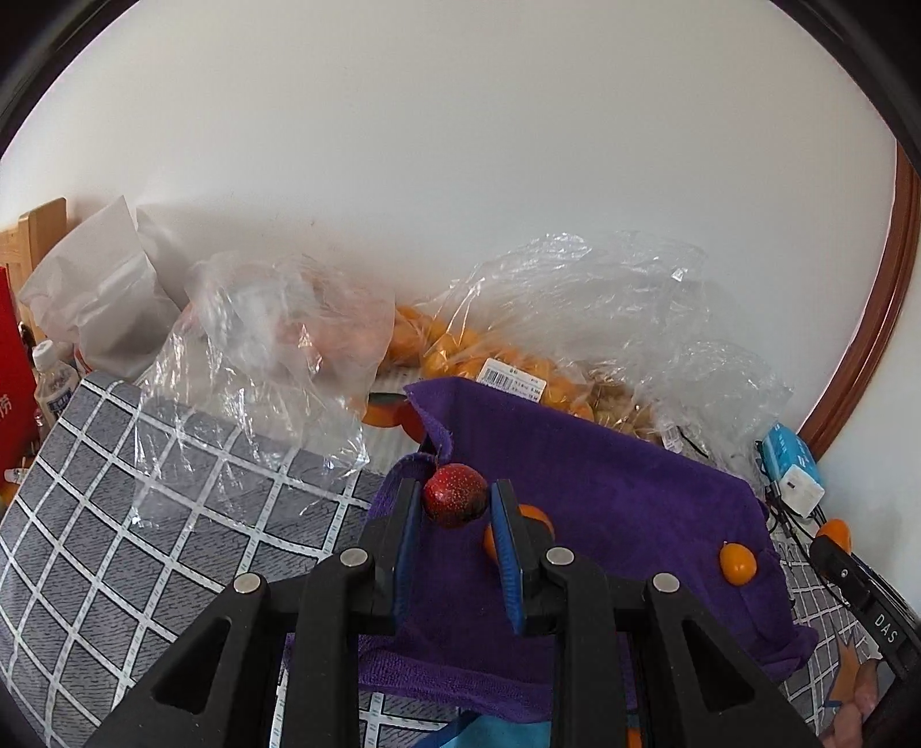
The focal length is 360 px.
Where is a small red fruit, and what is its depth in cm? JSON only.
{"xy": [455, 494], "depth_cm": 11.2}
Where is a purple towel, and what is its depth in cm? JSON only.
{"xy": [638, 507], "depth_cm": 25.2}
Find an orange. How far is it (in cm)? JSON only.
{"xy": [737, 562], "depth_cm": 19.9}
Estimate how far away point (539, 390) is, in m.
0.298
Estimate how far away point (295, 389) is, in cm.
21.5
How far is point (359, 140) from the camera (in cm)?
27.9
